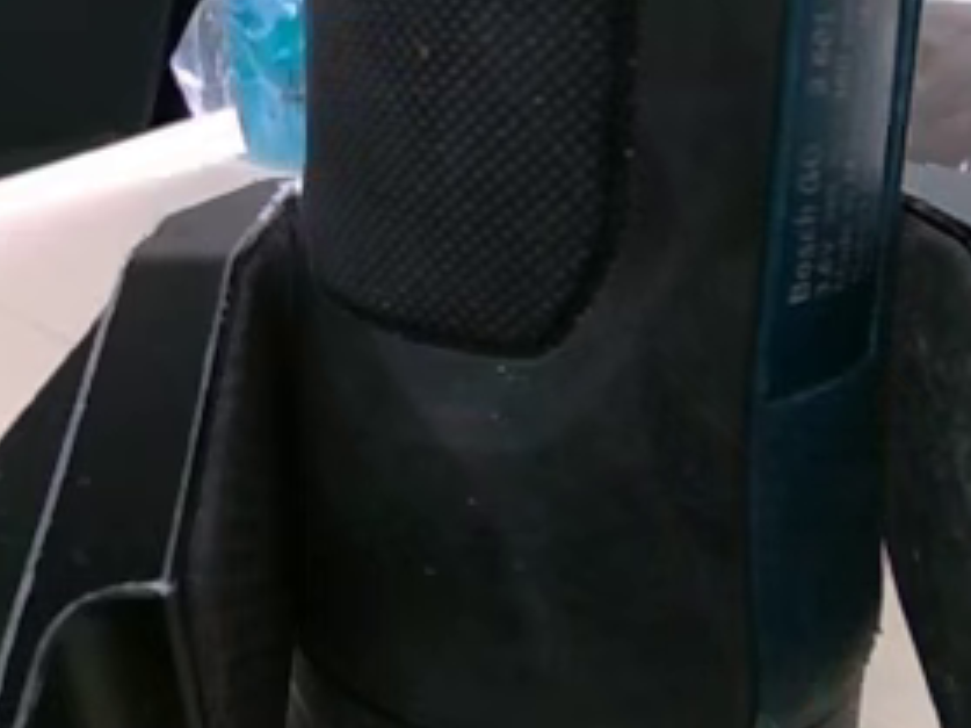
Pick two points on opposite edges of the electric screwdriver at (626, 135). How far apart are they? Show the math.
True size ≈ 3.3 cm
Edge pixels: (310, 132), (898, 138)
Size in pixels = sqrt((898 - 310)^2 + (138 - 132)^2) = 588 px
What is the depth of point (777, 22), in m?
0.068
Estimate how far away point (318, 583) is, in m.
0.084
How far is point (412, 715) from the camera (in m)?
0.081
